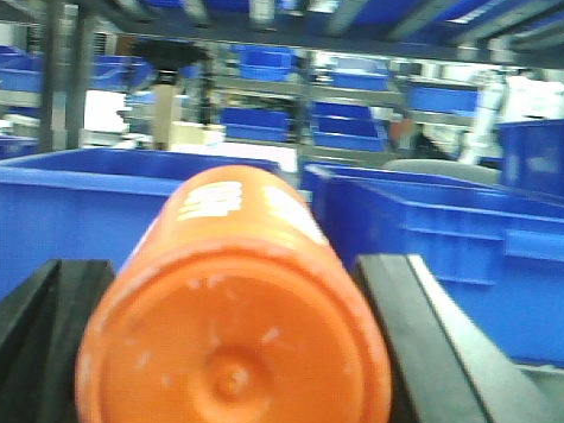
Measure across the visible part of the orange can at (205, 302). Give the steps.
True size ≈ 3.9 cm
Edge pixels: (100, 302), (367, 302)
Size in the image = 367 - 100 = 267 px
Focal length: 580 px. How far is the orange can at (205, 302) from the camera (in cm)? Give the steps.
Distance = focal length × true size / size in the image = 580 × 3.9 / 267 = 8.5 cm
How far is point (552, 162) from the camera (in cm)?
103.4
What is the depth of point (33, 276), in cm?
11.2
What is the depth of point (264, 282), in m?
0.084
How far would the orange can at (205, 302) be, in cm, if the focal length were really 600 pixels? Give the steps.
Distance = focal length × true size / size in the image = 600 × 3.9 / 267 = 8.8 cm
